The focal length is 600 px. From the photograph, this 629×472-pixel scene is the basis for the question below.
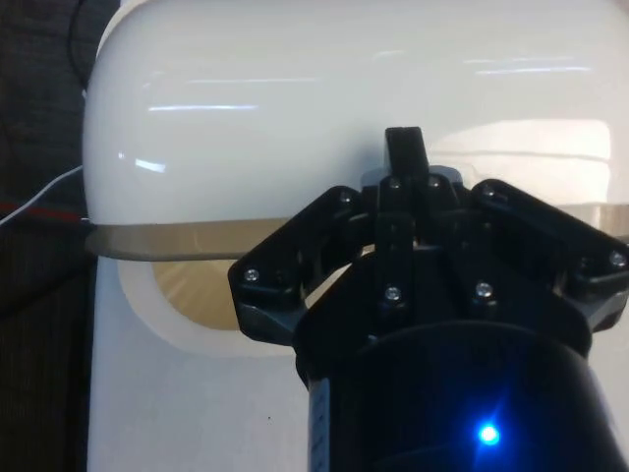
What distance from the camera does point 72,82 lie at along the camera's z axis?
1346 mm

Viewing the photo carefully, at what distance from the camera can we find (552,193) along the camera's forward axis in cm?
29.8

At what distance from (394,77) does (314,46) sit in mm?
40

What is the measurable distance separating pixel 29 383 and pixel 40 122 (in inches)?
24.78

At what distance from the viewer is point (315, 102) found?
278 millimetres

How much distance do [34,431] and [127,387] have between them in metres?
1.069

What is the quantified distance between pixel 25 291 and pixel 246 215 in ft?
2.514

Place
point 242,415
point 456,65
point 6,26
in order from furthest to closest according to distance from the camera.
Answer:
point 6,26
point 242,415
point 456,65

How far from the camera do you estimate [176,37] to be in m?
0.286

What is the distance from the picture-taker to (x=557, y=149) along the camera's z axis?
29.1cm

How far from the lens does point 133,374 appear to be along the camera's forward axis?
60.2 centimetres

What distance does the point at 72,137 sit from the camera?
1371 millimetres

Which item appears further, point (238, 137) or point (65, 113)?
point (65, 113)

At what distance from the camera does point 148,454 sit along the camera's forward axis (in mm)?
617

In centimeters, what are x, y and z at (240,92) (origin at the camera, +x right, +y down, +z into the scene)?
(-3.6, -7.2, 28.1)

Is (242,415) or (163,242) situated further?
(242,415)

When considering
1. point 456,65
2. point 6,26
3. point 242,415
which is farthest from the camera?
point 6,26

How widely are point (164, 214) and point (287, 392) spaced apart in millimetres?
351

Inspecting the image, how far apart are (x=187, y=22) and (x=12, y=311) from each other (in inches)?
29.08

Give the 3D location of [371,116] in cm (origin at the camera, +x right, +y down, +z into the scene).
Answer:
(2.5, -6.0, 27.8)

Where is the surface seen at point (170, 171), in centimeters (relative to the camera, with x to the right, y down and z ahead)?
(-6.9, -3.6, 28.5)

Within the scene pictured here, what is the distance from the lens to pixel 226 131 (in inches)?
11.08
